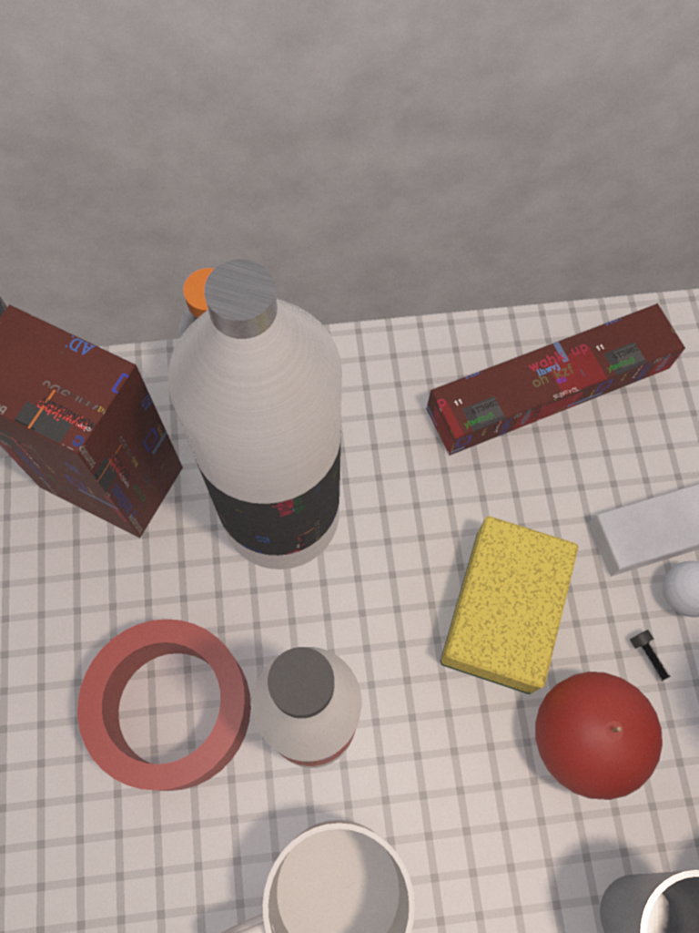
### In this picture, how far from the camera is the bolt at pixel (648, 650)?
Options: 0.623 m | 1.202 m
0.623 m

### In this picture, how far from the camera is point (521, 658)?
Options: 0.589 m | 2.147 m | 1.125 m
0.589 m

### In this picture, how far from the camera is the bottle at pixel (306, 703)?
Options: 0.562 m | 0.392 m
0.392 m

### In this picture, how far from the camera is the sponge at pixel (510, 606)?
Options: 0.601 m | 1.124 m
0.601 m

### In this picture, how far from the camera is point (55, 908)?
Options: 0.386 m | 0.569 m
0.569 m

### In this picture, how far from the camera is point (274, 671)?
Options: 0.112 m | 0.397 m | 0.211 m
0.397 m

